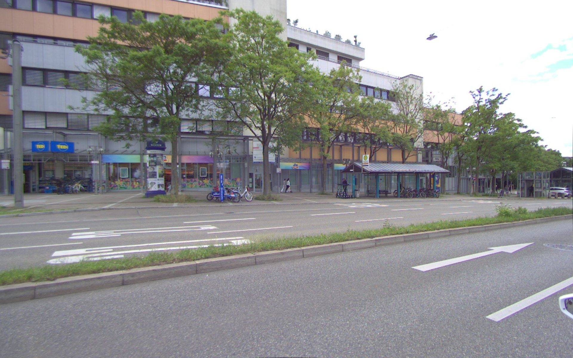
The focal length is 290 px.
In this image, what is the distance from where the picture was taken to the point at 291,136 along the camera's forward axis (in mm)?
22502

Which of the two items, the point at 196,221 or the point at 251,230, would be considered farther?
the point at 196,221

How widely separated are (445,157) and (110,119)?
52.3 meters

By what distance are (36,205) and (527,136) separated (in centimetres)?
5469

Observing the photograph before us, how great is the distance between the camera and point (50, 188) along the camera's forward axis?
27.5m

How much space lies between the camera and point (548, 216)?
39.9 ft

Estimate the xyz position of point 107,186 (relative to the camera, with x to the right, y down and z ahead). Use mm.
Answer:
(-17379, 441, 28146)

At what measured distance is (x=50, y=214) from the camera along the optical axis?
40.9 feet

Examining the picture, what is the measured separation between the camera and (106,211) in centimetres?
1387

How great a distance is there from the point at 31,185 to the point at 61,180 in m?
2.46

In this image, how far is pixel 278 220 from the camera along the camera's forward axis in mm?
11366

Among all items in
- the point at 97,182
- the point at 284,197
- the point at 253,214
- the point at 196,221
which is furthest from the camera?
the point at 97,182

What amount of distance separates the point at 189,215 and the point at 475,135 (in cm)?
3753

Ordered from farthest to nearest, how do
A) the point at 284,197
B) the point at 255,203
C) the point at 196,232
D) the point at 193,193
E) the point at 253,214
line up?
1. the point at 193,193
2. the point at 284,197
3. the point at 255,203
4. the point at 253,214
5. the point at 196,232

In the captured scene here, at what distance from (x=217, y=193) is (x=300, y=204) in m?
5.66

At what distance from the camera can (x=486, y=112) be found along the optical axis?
129 ft

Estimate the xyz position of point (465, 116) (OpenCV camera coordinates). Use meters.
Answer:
(27.86, -9.77, 46.21)

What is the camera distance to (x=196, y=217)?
1196cm

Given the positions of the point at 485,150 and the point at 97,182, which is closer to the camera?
the point at 97,182

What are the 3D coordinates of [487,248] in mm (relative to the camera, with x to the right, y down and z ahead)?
(4409, 1434, 6521)

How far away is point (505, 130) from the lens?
3718cm

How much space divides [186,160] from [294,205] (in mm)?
14574

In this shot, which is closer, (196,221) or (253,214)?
(196,221)
